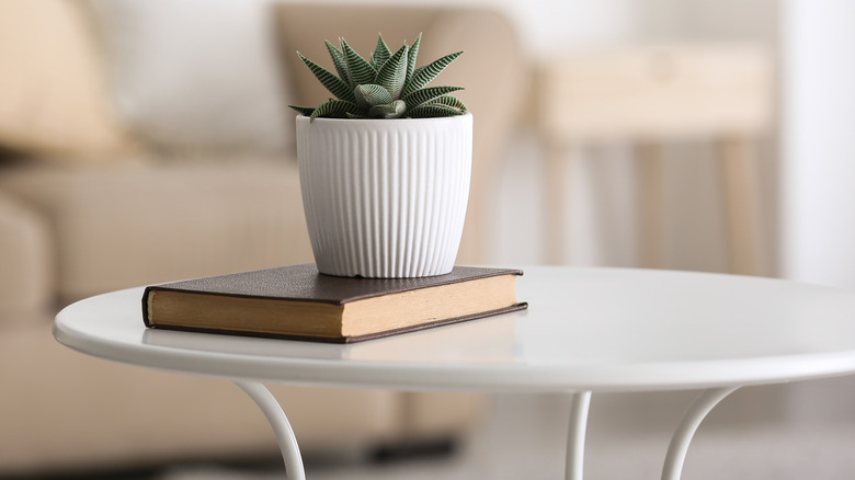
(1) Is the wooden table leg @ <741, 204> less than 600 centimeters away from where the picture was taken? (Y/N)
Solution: Y
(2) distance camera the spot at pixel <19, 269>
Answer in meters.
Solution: 1.85 meters
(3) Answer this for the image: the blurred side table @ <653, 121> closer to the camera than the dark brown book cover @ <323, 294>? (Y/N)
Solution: N
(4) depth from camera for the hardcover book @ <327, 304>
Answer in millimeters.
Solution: 966 millimeters
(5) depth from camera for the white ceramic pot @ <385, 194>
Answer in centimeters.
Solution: 108 centimeters
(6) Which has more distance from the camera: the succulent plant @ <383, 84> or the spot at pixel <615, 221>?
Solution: The spot at pixel <615, 221>
